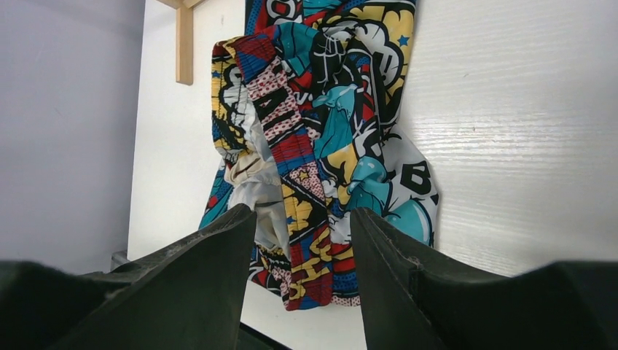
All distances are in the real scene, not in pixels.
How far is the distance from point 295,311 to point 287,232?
0.401 ft

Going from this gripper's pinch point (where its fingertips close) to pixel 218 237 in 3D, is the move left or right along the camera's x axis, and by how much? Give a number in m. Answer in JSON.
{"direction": "left", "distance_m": 0.025}

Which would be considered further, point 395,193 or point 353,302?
point 353,302

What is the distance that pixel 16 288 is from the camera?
0.032m

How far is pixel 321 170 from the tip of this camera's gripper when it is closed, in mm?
161

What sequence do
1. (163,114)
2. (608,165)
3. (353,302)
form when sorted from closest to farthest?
(608,165) → (353,302) → (163,114)

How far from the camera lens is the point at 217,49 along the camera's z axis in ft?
0.995

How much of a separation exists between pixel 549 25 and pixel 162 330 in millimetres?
304

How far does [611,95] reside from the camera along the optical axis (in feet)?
0.685

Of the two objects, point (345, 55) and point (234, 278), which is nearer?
point (234, 278)

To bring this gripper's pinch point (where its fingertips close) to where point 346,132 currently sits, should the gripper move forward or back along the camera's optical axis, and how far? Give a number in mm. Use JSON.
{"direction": "forward", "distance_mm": 134}

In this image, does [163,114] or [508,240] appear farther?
[163,114]

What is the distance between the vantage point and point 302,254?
0.292 meters

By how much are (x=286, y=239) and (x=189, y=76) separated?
0.348 meters

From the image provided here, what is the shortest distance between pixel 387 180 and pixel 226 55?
0.198m

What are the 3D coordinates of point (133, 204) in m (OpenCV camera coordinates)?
(-0.348, 0.062, 0.630)

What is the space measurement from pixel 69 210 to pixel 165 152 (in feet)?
0.771

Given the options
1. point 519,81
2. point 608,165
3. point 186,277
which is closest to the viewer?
point 186,277

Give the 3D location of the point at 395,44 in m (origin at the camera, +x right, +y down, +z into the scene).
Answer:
(0.083, -0.120, 0.292)

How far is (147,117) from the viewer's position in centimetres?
60.4

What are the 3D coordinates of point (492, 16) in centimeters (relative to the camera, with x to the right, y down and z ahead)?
(15.2, -12.8, 25.3)

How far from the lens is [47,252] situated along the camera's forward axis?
0.580 metres

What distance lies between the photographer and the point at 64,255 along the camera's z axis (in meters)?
0.601

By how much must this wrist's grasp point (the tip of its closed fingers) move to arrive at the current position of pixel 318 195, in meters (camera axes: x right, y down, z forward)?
(0.014, 0.003, 0.161)

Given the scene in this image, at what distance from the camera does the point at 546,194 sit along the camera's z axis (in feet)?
0.748

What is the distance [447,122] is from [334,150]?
0.101m

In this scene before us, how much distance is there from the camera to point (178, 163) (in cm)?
53.3
